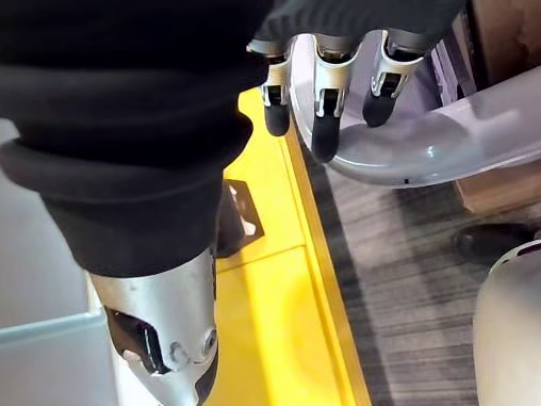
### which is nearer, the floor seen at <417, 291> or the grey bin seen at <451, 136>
the grey bin

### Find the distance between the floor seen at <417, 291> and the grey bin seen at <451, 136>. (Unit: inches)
approx. 21.0 in

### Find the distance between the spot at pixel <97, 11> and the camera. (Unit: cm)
approx. 3.8 cm

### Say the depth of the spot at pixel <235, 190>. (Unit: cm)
approx. 59.2 cm

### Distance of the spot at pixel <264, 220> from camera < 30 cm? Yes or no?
no

